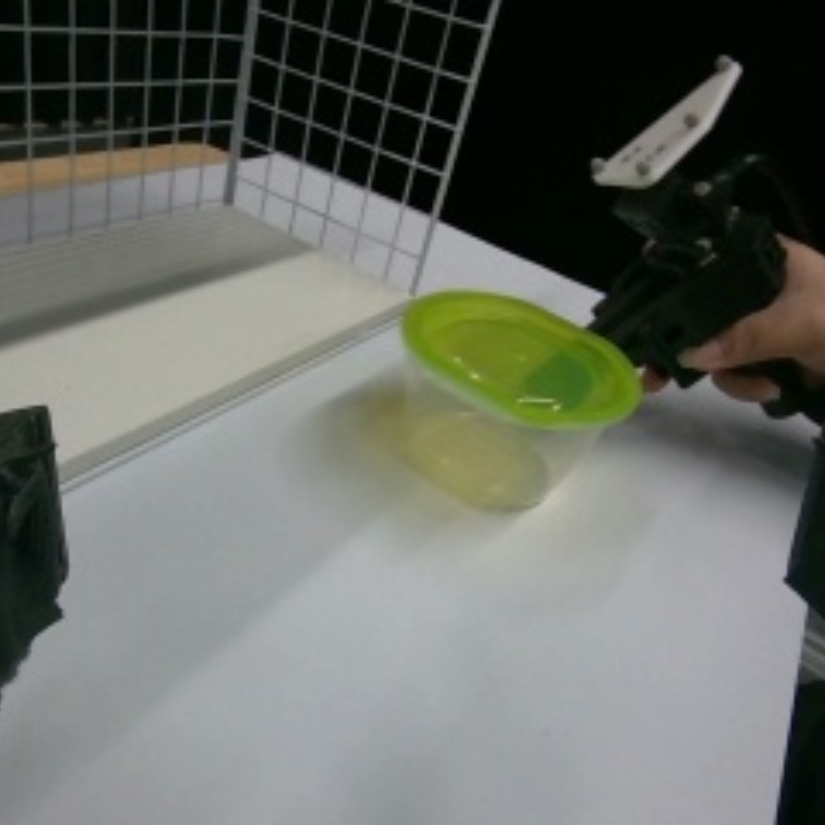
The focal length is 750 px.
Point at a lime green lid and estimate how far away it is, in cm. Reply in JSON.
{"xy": [500, 352], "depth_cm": 36.7}
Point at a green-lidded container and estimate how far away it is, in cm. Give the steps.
Location: (517, 407)
Opposite edges: (410, 357), (589, 446)
Apparent span = √((589 - 410)² + (446 - 357)²) = 200 px
Physical span ≈ 8.3 cm
Depth = focal length × physical span / apparent span = 750 × 8.3 / 200 = 31.1 cm
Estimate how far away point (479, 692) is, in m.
0.242
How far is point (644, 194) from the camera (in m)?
0.346
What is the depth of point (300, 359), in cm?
37.8
